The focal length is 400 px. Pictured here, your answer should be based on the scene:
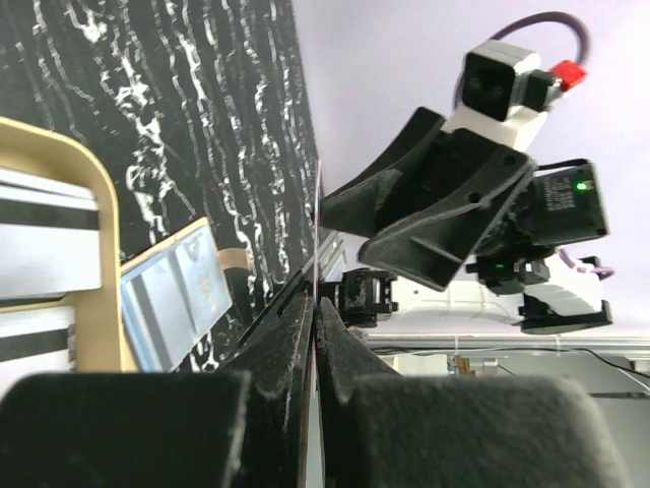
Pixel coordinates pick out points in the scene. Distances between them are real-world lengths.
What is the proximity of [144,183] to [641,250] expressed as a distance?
2.935 ft

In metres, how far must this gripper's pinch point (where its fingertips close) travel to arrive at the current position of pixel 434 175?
0.174

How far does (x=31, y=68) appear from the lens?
24.4 cm

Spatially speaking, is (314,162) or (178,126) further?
(314,162)

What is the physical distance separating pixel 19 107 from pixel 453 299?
0.541 metres

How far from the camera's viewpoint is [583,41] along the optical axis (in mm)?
666

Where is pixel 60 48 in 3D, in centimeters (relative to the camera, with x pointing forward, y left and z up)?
(26.4, 17.3, 13.3)

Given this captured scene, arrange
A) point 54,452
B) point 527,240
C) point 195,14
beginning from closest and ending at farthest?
point 54,452 → point 527,240 → point 195,14

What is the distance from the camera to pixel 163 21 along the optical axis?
37.0cm

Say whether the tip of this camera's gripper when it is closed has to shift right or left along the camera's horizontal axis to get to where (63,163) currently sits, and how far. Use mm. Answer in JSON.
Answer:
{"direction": "left", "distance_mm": 143}

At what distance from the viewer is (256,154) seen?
1.777ft

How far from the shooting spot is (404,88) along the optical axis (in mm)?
768

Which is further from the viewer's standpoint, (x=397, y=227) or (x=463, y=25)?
(x=463, y=25)

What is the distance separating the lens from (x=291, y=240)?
64.0 centimetres

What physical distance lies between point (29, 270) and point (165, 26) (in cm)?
27.8

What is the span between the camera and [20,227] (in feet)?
0.649

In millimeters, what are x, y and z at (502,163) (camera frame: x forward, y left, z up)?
(245, -114, 52)

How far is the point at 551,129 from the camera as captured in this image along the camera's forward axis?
0.726m

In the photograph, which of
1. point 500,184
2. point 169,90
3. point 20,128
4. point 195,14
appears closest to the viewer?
point 20,128

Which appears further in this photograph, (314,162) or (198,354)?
(314,162)

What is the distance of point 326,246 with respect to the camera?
0.810m

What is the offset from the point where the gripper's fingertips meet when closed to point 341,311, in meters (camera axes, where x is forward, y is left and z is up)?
(0.465, -0.039, -0.080)

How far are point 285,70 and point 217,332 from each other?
468 mm

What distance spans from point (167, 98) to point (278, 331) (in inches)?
13.33

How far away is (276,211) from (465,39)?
18.80 inches

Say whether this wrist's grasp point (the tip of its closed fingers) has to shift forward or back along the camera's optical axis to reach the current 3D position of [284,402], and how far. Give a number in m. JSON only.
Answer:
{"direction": "back", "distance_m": 0.102}

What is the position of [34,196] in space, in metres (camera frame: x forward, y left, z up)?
(0.206, 0.149, 0.026)
